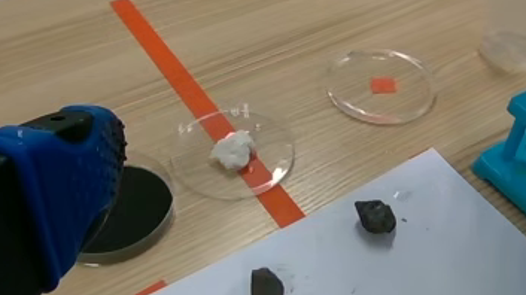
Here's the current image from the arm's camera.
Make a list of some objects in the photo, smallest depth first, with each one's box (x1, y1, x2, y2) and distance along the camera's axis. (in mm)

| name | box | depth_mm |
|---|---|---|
| dark rock | [355, 200, 396, 234] | 383 |
| black round dish | [77, 165, 173, 265] | 392 |
| white cotton ball | [210, 130, 255, 171] | 425 |
| clear glass dish | [171, 103, 294, 200] | 439 |
| clear glass dish | [326, 49, 435, 125] | 501 |

